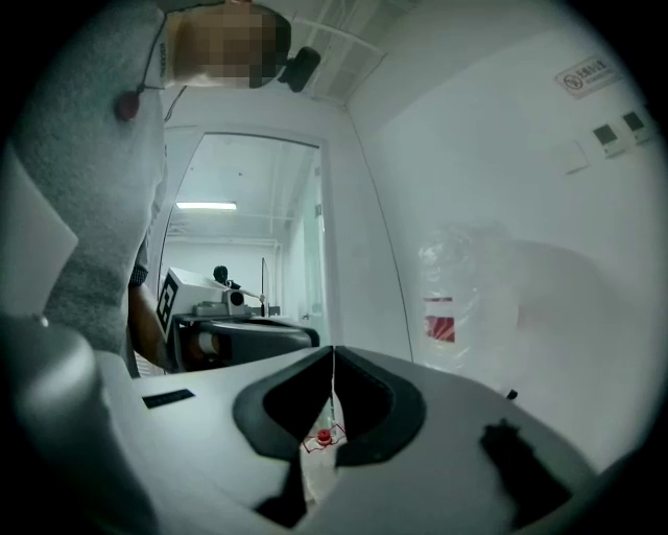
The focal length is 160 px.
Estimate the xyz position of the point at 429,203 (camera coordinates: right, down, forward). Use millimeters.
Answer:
(389, -264, 564)

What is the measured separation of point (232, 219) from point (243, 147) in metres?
2.069

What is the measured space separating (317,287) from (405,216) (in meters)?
0.640

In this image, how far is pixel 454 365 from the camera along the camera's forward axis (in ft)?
0.855

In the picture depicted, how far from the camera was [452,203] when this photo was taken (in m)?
0.477

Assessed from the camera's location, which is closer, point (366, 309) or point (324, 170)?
point (366, 309)

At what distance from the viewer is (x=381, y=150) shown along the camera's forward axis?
809 millimetres

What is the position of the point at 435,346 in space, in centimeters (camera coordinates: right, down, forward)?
(23.9, 18.7, 31.3)

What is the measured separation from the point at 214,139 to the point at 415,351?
355.2 cm

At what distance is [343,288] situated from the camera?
863mm

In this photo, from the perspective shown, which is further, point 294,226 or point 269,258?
point 269,258

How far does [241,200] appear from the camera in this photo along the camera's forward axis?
310.5cm

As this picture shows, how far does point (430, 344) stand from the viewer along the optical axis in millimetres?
334

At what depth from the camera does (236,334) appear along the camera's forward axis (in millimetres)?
104

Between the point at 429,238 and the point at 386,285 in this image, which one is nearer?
the point at 429,238

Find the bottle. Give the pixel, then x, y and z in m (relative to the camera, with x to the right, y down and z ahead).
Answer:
(459, 293), at (0.257, 0.053, 0.272)

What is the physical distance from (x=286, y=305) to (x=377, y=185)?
12.239ft

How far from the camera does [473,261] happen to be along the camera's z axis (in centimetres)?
25.2
